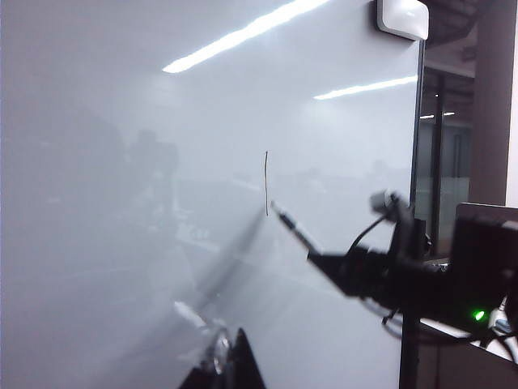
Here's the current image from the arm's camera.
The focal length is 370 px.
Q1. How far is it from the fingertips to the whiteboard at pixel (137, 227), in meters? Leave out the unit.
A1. 0.388

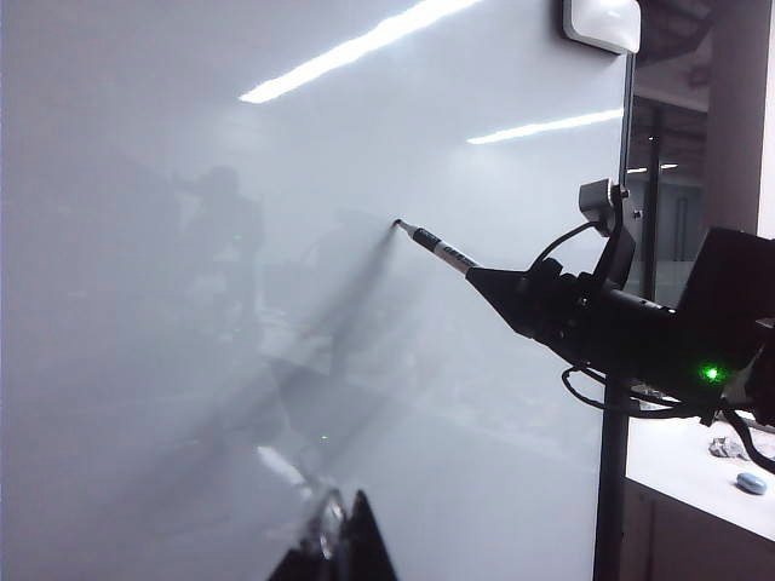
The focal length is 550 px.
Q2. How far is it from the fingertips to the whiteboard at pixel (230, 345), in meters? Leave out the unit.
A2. 0.388

